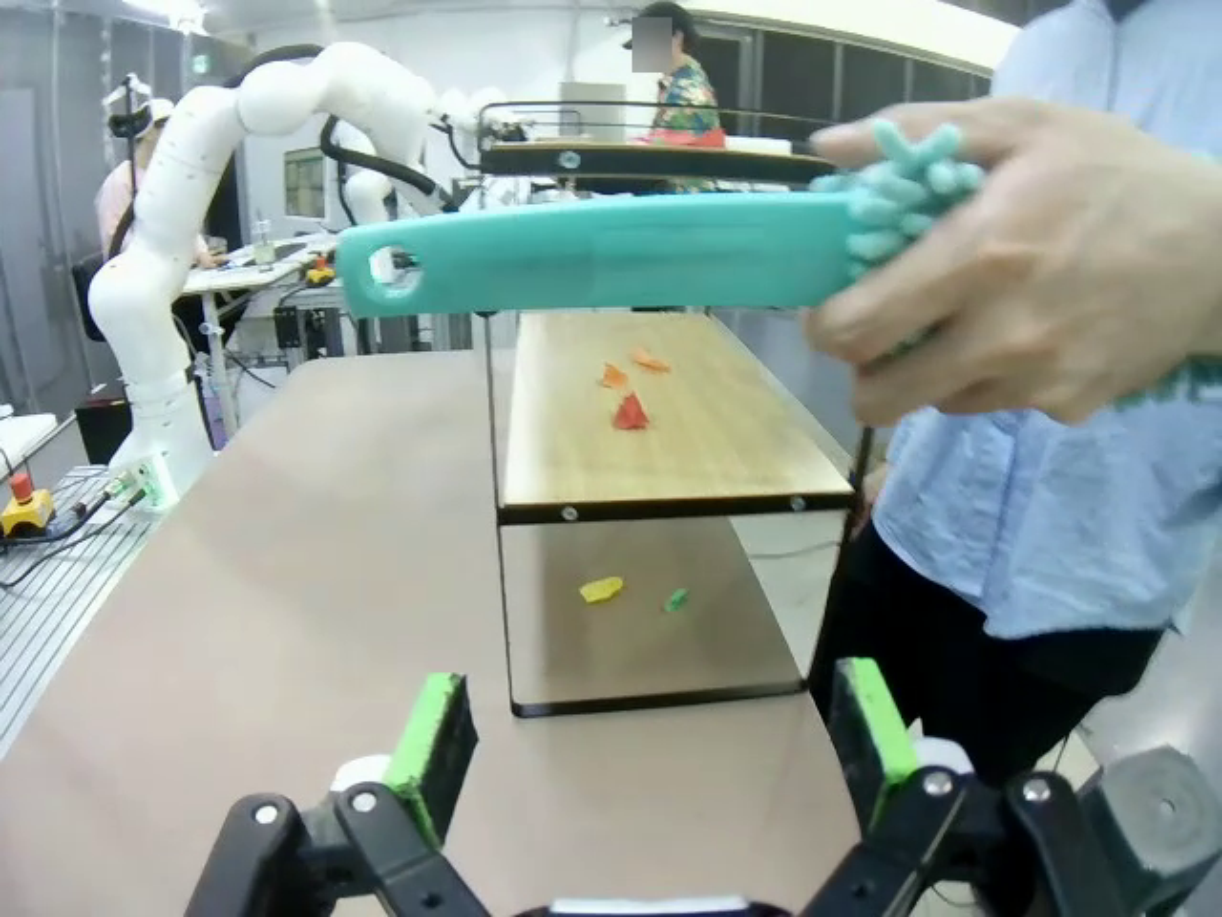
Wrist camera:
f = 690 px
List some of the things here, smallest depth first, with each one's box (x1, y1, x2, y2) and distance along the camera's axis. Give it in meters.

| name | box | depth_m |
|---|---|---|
| red crumpled object | [613, 394, 649, 430] | 0.463 |
| yellow crumpled object | [580, 577, 624, 604] | 0.555 |
| red emergency stop button | [10, 472, 34, 504] | 0.800 |
| white desk | [0, 415, 57, 468] | 0.918 |
| white desk | [181, 233, 338, 439] | 2.200 |

